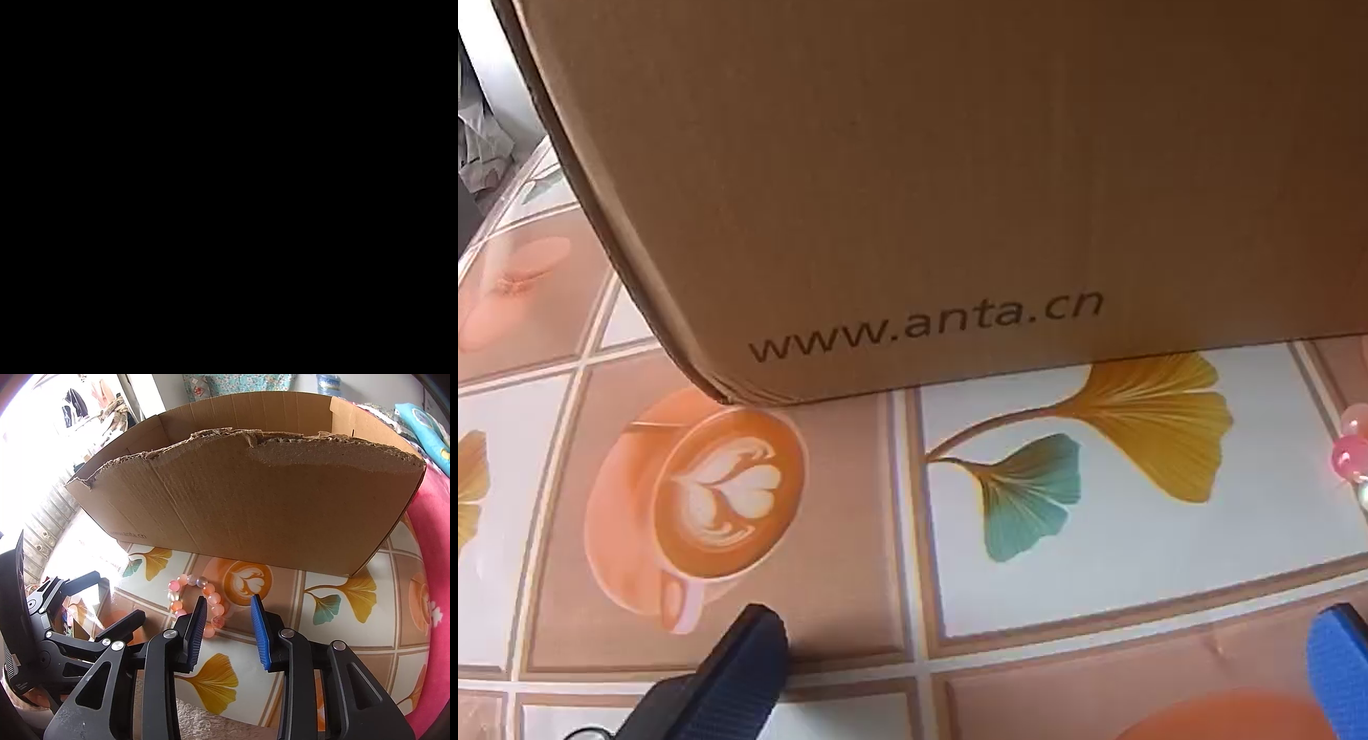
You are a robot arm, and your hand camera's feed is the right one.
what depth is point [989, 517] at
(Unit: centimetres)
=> 12.7 cm
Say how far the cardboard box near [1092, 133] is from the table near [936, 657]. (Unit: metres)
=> 0.097 m
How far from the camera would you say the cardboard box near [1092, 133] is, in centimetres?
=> 9.9 cm
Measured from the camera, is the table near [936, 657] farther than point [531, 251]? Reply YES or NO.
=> NO
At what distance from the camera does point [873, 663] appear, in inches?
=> 4.4 in
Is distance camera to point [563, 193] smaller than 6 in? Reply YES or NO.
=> NO
